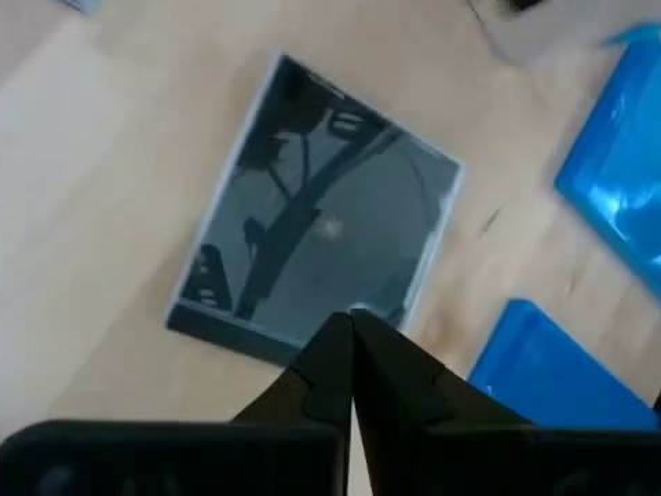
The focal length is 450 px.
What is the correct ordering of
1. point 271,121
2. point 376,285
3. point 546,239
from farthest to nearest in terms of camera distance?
point 546,239, point 376,285, point 271,121

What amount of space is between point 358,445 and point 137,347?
14.5 cm

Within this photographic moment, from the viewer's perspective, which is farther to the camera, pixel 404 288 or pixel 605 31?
pixel 605 31

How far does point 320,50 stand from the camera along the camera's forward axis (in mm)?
242

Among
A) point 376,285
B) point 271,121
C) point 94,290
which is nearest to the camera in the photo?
point 94,290

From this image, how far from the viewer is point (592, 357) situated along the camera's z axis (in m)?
0.359

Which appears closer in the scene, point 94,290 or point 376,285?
point 94,290

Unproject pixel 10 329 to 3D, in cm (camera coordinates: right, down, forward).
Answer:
(-14.0, 3.6, 18.2)

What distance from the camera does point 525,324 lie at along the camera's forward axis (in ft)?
1.035

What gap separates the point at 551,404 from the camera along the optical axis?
1.096 feet

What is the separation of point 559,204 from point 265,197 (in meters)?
0.223

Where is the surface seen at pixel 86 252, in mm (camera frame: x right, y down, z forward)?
(-112, 2, 195)

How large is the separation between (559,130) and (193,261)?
0.271 m

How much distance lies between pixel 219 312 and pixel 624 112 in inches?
12.76

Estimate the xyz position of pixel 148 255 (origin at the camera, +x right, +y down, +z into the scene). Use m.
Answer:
(-0.088, 0.004, 0.207)

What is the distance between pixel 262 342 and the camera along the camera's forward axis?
23.5 centimetres

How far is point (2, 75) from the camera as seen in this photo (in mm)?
176

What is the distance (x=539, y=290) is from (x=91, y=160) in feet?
0.980

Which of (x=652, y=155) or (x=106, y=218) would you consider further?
(x=652, y=155)

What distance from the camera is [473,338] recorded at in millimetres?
304

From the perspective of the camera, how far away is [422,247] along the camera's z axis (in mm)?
280

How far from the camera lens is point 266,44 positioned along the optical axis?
0.228m

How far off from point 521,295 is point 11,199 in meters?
0.309
